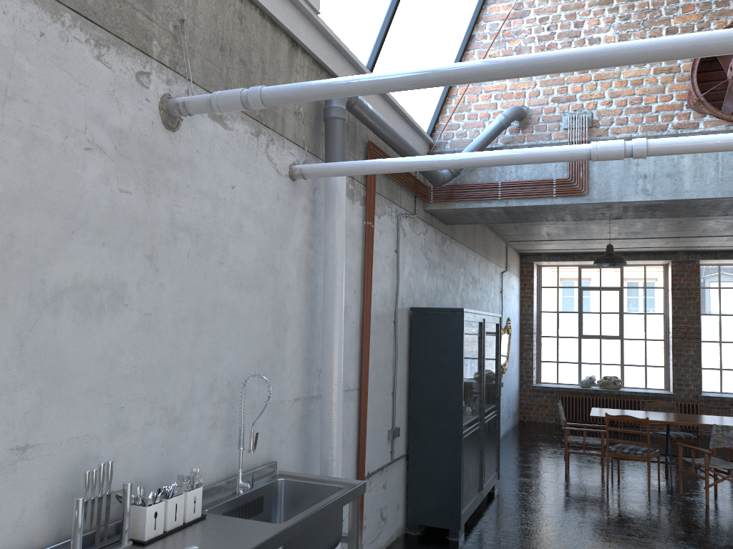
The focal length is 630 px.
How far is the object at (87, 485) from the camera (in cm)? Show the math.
Edges: (88, 470), (87, 501)
True size ≈ 11.6 cm
Size in pixels = √((88 - 87)² + (501 - 470)²) = 31 px
Depth = focal length · true size / size in pixels = 630 · 11.6 / 31 = 235.7 cm
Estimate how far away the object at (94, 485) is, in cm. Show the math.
Edges: (95, 468), (94, 498)
True size ≈ 11.4 cm
Size in pixels = √((95 - 94)² + (498 - 468)²) = 30 px
Depth = focal length · true size / size in pixels = 630 · 11.4 / 30 = 239.4 cm
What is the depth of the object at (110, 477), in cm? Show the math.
Edges: (110, 460), (108, 494)
True size ≈ 13.6 cm
Size in pixels = √((110 - 108)² + (494 - 460)²) = 34 px
Depth = focal length · true size / size in pixels = 630 · 13.6 / 34 = 252.0 cm
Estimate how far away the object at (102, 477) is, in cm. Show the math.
Edges: (102, 462), (102, 495)
True size ≈ 13.0 cm
Size in pixels = 495 - 462 = 33 px
Depth = focal length · true size / size in pixels = 630 · 13.0 / 33 = 248.2 cm
